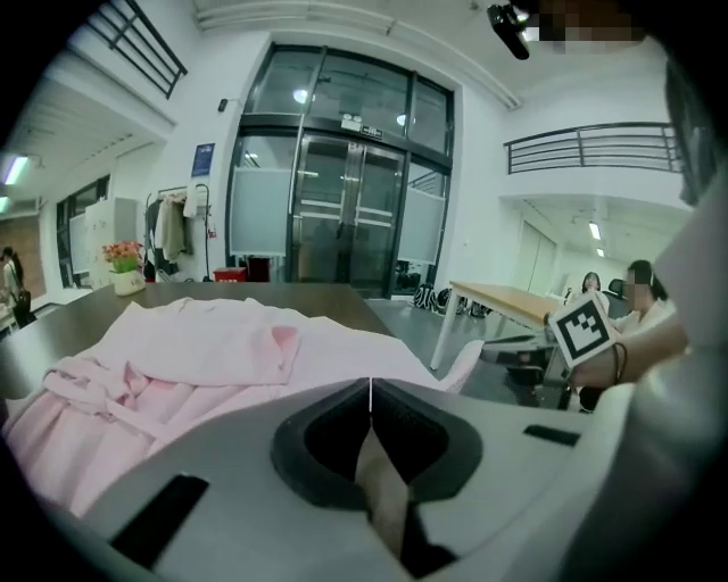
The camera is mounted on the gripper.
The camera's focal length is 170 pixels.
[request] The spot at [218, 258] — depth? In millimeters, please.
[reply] About 1898 millimeters
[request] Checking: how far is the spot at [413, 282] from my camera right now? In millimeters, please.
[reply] About 3208 millimeters
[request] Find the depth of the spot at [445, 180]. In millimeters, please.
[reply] About 2672 millimeters
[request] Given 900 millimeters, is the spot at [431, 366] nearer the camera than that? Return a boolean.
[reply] False
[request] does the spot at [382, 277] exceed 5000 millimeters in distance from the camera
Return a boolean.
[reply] False
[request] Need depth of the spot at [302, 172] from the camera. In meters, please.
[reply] About 2.037 meters
